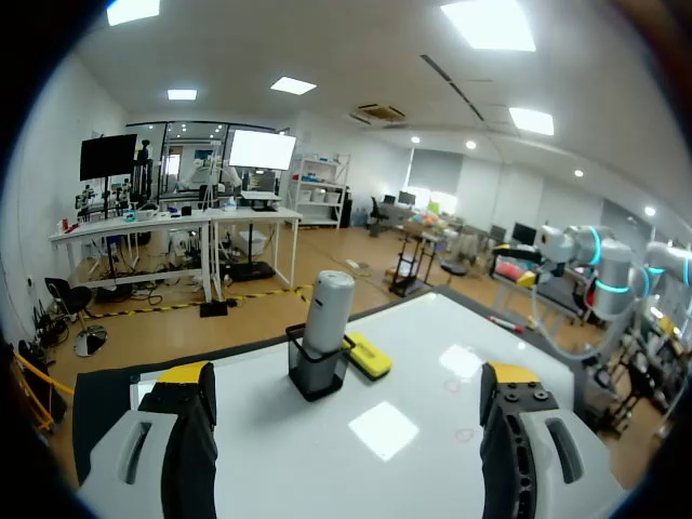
Prompt: Which is closer to where the photo was taken from, the spot at <399, 346> or the spot at <407, 388>?
Response: spot at <407, 388>

Prompt: Given 50 cm, is the spot at <218, 404> nearer the camera than that?
Response: yes

Prompt: For the spot at <344, 353> and the spot at <446, 397>, which is farther from the camera?
Response: spot at <446, 397>

Prompt: Estimate the extra distance from the camera to the spot at <241, 156> compared with the spot at <320, 416>. Measure in centimetres.
Response: 147.2

Prompt: Work out how far the spot at <399, 346> is from the spot at <446, 397>. Measure in centimetres.
Response: 16.0

